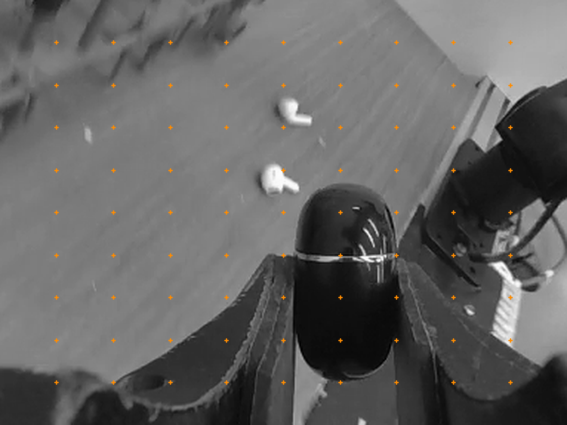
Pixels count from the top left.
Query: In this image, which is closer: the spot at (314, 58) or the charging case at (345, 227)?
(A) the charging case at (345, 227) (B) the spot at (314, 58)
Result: A
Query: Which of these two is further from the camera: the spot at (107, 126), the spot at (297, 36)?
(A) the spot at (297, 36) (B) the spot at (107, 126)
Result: A
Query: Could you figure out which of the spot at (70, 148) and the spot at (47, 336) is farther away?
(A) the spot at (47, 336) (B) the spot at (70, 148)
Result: B
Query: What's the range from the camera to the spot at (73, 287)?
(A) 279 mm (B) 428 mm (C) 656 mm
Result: A
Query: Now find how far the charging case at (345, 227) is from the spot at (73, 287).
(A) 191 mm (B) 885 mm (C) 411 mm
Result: A
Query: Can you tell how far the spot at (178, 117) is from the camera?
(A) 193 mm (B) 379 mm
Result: B
